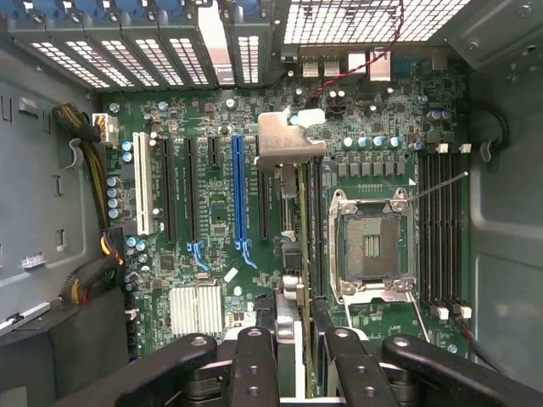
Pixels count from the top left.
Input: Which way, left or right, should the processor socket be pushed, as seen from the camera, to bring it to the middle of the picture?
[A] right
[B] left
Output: [B] left
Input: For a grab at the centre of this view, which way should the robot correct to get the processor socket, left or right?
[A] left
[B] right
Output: [B] right
